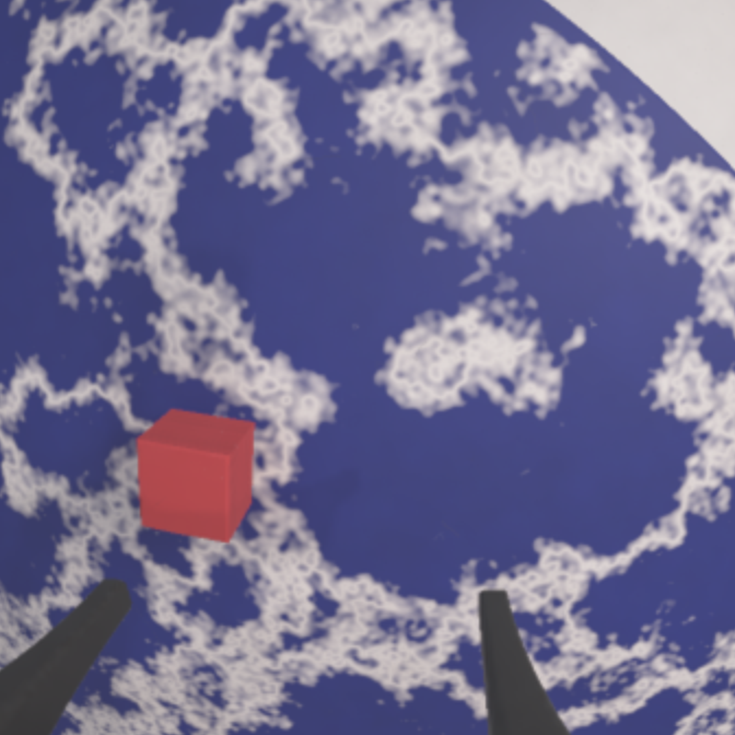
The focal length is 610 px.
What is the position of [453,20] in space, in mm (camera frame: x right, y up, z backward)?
(32, 145, -227)

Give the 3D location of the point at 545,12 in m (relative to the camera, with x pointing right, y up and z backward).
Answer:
(0.071, 0.151, -0.222)

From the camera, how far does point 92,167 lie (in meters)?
0.258

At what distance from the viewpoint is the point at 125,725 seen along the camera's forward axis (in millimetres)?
350

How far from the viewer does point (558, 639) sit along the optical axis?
29.8cm

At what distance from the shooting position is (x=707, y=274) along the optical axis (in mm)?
242

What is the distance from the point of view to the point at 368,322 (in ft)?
0.866

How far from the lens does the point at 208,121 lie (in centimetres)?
24.8

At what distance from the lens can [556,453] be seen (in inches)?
10.66

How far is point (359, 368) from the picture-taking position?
26.9 cm
